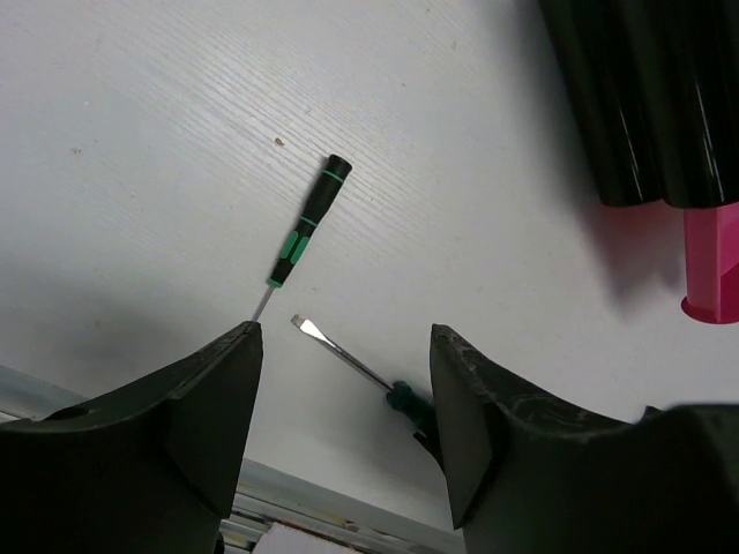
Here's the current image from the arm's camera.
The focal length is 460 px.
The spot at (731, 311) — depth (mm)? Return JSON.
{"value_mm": 370}

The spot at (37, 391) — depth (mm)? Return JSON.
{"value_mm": 278}

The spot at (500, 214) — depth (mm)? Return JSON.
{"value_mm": 376}

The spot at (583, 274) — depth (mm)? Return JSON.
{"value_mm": 420}

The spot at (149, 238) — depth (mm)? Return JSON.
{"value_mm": 286}

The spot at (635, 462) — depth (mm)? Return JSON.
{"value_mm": 42}

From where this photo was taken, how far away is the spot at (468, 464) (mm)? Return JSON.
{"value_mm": 96}

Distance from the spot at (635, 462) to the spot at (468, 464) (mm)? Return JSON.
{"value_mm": 58}

